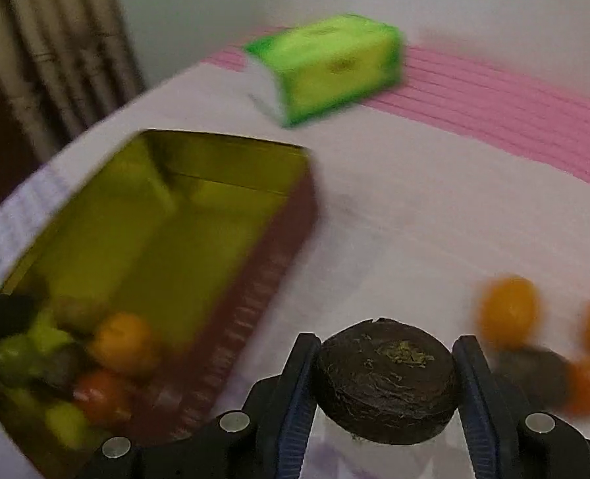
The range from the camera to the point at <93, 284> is 0.27 metres.
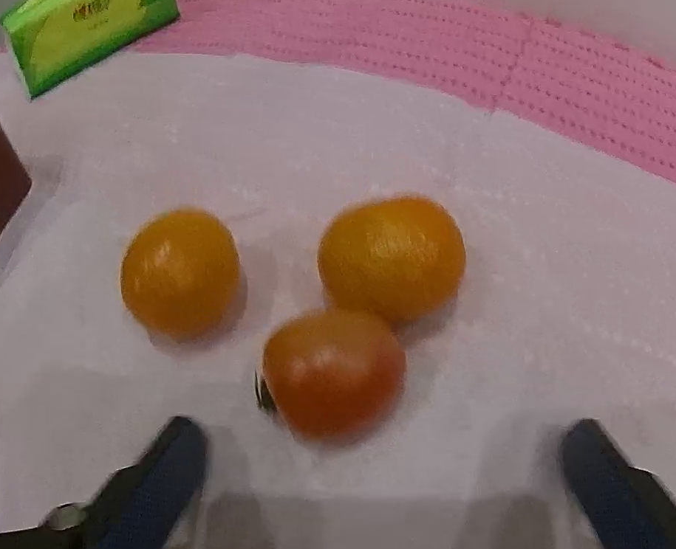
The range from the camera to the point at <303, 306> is 0.14 metres.
